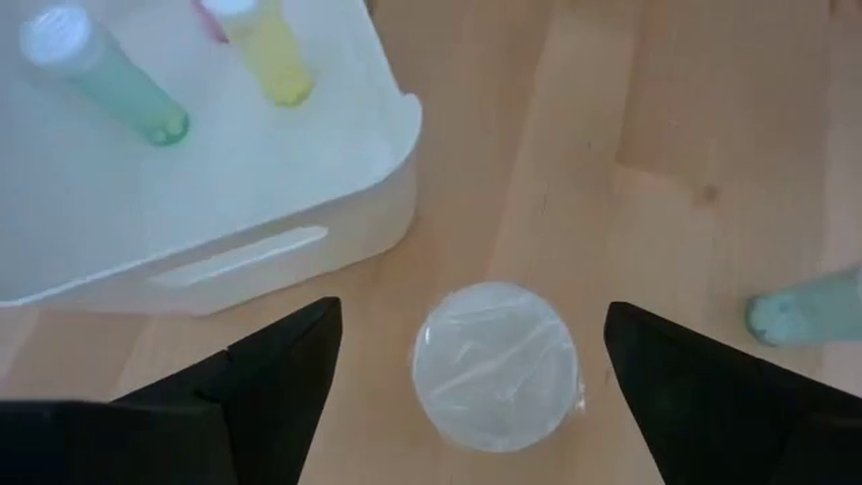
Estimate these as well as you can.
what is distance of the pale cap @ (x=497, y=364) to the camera 0.118 metres
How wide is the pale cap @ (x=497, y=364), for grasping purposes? 0.045 metres
